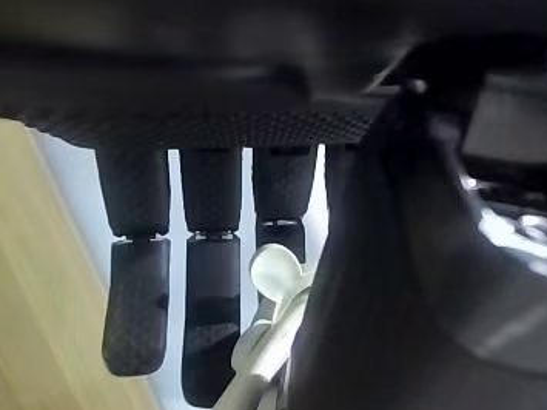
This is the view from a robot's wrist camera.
Question: Could you estimate how far the surface at [197, 104] is from the camera?
(a) 6 cm
(b) 2 cm
(c) 3 cm
(d) 1 cm
Answer: a

Question: What is the distance between the camera and the surface at [79, 338]?
(a) 7 cm
(b) 22 cm
(c) 39 cm
(d) 12 cm
Answer: c

Question: Can you tell me whether the surface at [205, 6] or the surface at [218, 327] is closer to the camera?
(a) the surface at [205, 6]
(b) the surface at [218, 327]
Answer: a

Question: Tell me the distance from the viewpoint to the surface at [157, 353].
(a) 15 cm
(b) 56 cm
(c) 36 cm
(d) 23 cm
Answer: a

Question: How far away from the viewer does the surface at [396, 90] sit?
(a) 6 cm
(b) 9 cm
Answer: a

